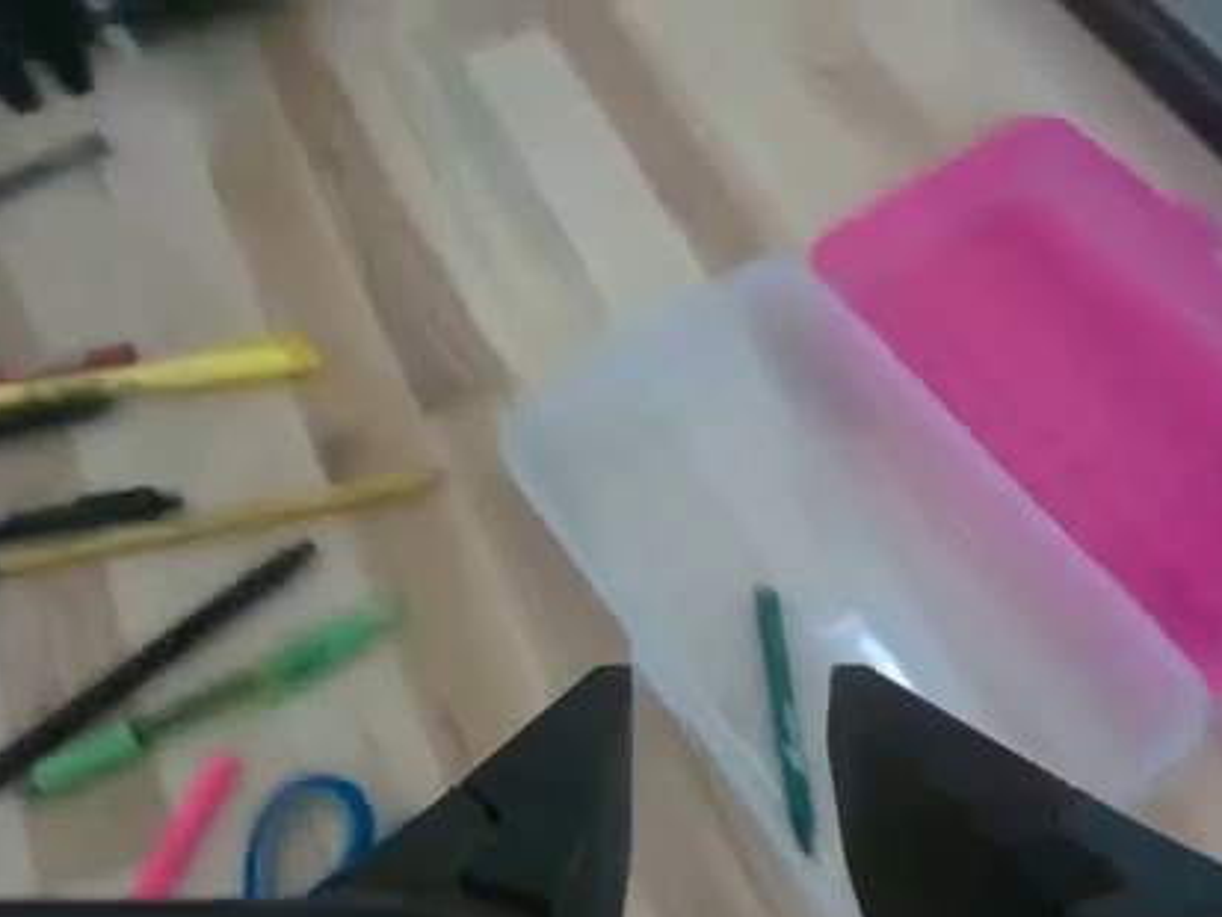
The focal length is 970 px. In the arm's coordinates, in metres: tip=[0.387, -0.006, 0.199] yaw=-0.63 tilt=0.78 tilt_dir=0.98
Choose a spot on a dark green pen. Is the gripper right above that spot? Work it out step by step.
Dark green pen: pixel (779, 690)
Where the gripper would land: (702, 876)
Gap right in the image: about 0.027 m
Gap up in the image: about 0.058 m
Image right, in the arm's axes = (cos(yaw), sin(yaw)) = (cos(-0.63), sin(-0.63)) = (0.808, -0.589)
Image up, in the arm's axes = (-sin(yaw), cos(yaw)) = (0.589, 0.808)
Move = gap right * image right + gap up * image up = 0.027 * (0.808, -0.589) + 0.058 * (0.589, 0.808) = (0.056, 0.031) m
Goal = tip + move = (0.387, -0.006) + (0.056, 0.031) = (0.443, 0.025) m
Distance to move = sqrt(0.056^2 + 0.031^2) = 0.064 m
Lined up (within 0.02 m)? 0.064 >= 0.02, so no
